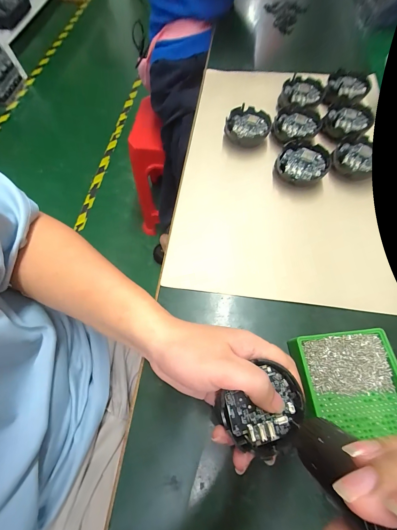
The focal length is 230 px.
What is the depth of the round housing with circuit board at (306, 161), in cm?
34.5
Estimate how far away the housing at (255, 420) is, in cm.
19.9
